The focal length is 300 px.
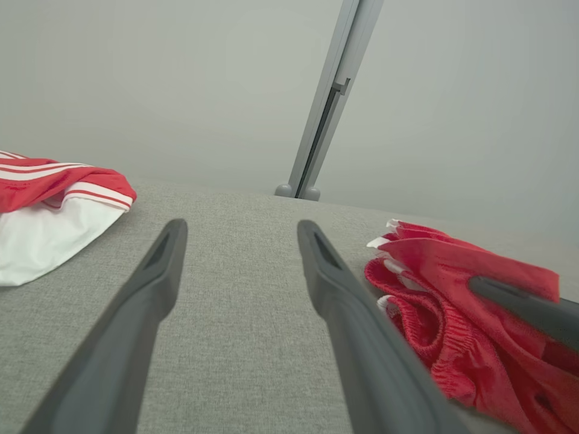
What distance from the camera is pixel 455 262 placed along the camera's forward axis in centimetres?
22.9

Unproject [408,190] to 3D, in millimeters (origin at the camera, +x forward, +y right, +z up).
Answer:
(822, 312, 72)

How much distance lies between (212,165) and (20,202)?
0.45 metres

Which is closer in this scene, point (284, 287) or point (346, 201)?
point (284, 287)

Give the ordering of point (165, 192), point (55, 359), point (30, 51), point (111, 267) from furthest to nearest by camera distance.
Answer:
point (30, 51) → point (165, 192) → point (111, 267) → point (55, 359)

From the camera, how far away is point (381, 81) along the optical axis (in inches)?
25.29

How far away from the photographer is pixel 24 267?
20.4cm

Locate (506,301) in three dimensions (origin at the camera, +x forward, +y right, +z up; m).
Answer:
(0.200, 0.136, -0.053)

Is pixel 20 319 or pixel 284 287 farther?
pixel 284 287

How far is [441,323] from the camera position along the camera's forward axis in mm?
218

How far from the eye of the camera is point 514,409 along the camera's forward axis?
7.95 inches

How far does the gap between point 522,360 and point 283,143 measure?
0.57m

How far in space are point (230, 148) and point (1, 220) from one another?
47.3 centimetres

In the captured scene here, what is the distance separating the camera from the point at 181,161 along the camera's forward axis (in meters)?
0.65

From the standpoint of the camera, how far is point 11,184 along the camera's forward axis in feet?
0.80

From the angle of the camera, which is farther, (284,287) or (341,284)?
(284,287)

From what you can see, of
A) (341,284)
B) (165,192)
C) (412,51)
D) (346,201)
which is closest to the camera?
(341,284)

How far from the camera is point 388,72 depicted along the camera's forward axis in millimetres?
635

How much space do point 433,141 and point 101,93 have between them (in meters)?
0.75

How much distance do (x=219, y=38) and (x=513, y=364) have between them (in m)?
0.61

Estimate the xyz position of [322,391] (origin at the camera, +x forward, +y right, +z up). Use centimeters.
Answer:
(20.5, 2.2, -11.8)

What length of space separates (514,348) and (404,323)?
64 mm

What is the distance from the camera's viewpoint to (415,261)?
0.25 metres
